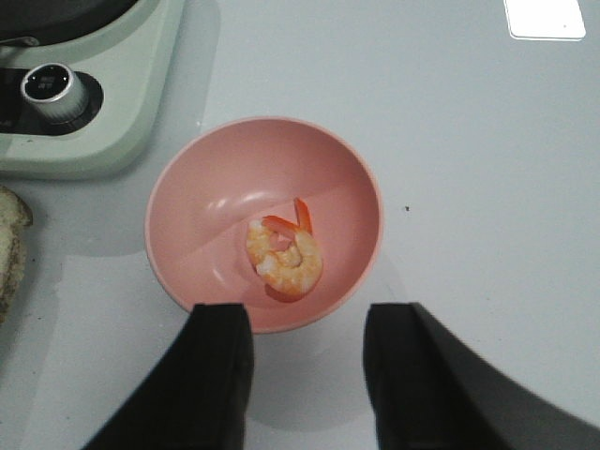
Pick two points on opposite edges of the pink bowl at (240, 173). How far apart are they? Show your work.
True span ~ 13.4 cm
Edges: (154, 185), (374, 258)
Span in the image = sqrt((374 - 154)**2 + (258 - 185)**2) = 232 px
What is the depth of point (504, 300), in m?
0.298
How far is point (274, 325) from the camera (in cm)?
24.1
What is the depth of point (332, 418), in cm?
27.1
